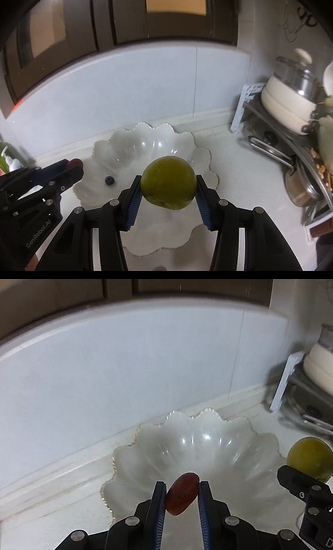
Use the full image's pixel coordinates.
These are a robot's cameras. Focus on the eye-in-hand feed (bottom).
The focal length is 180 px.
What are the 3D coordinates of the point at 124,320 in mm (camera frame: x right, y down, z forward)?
(-52, -115, 198)

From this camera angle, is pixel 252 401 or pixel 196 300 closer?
pixel 196 300

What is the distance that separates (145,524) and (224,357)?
31.5cm

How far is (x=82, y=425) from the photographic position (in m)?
0.25

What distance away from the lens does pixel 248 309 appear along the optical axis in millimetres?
282

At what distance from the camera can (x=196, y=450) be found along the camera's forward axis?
31.6 centimetres

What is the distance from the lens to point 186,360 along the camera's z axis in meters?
0.28

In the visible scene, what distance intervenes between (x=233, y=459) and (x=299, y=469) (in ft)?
0.62

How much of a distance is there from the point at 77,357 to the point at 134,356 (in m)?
0.07

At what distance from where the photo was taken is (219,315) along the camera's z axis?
25.6cm

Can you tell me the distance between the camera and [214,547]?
5.6cm

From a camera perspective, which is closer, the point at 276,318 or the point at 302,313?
the point at 276,318

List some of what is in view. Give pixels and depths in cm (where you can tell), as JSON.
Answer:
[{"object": "glass bowl", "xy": [130, 455]}, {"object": "worktop", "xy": [44, 505], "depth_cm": 24.8}, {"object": "small red fruit", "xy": [182, 497], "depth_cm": 10.5}, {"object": "green fruit", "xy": [311, 459], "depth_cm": 10.8}]

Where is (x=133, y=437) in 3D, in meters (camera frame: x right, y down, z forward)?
(-0.057, 0.038, 0.309)

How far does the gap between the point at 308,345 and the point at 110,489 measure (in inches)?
26.93

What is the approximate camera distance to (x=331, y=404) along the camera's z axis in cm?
26.2

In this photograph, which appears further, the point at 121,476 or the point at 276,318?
the point at 276,318

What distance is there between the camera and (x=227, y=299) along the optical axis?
12.31 inches
